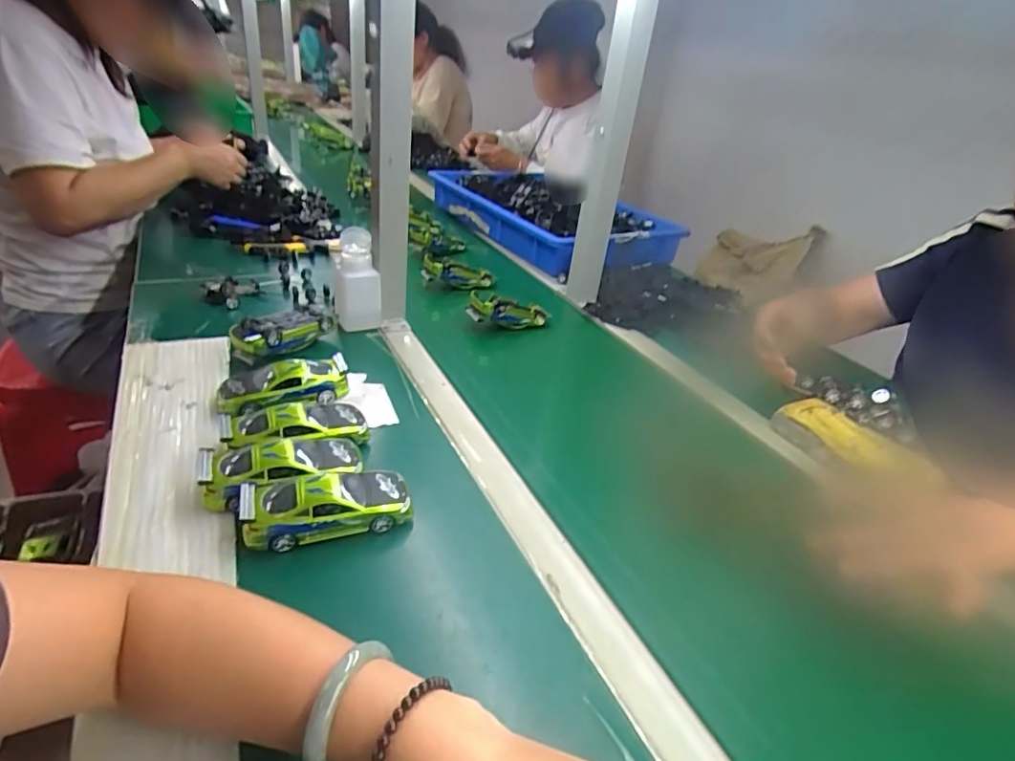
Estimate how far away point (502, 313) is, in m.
0.81
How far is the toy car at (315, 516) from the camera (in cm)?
45.3
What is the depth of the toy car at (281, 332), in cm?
68.6
